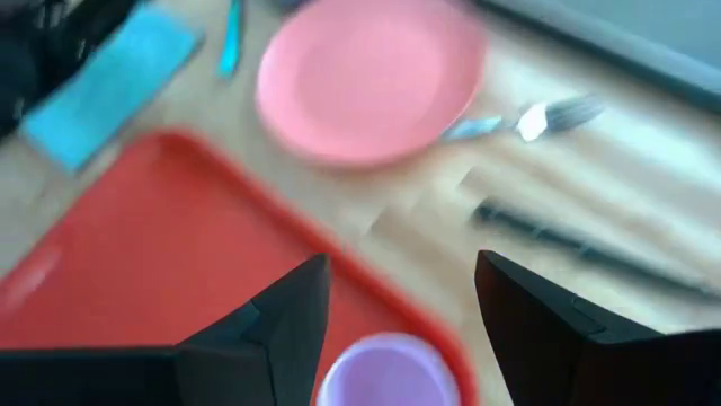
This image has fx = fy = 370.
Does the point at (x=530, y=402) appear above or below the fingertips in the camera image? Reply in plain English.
The point at (x=530, y=402) appears below the fingertips in the camera image.
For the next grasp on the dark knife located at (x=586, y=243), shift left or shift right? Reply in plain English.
I'd say right.
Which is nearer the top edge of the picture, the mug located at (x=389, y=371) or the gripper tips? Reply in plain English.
The gripper tips are nearer the top of the picture than the mug located at (x=389, y=371).
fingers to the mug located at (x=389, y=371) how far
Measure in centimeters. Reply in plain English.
The gap is 16.6 cm.
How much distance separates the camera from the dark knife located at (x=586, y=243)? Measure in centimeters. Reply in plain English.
Close to 32.7 cm.
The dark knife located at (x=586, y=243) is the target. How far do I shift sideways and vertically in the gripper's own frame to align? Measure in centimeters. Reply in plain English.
Move 18.6 cm right and 9.2 cm down.
